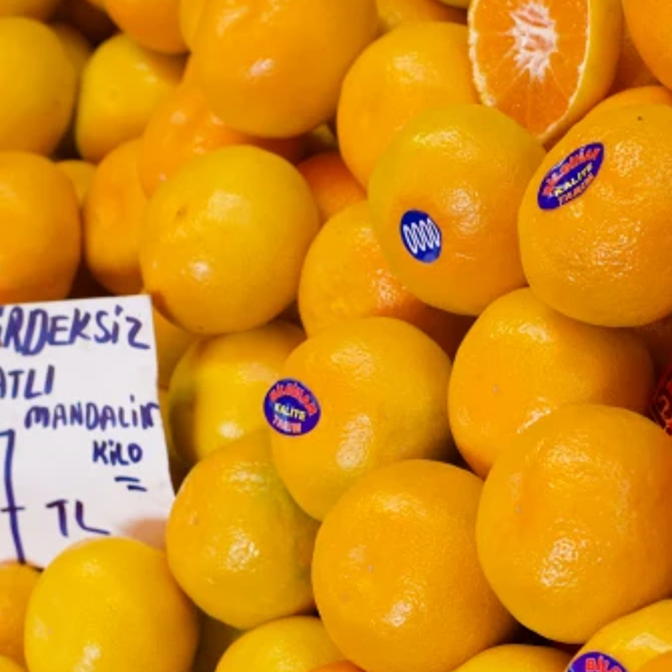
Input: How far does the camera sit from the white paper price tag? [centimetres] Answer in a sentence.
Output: It's 76.3 cm away.
